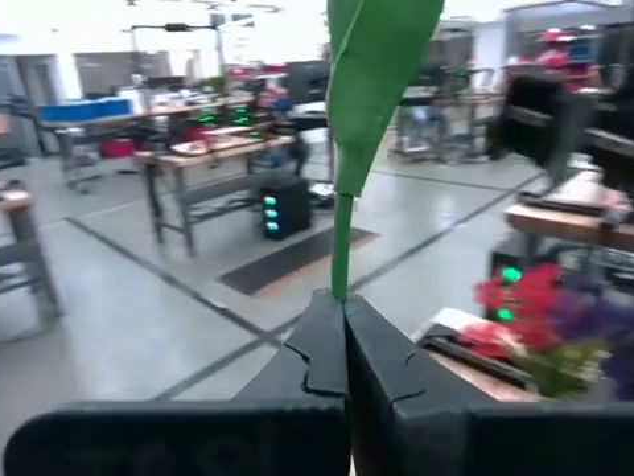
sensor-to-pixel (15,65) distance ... 467 centimetres
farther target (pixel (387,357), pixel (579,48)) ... Pixel (579,48)
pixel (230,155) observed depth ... 348 centimetres
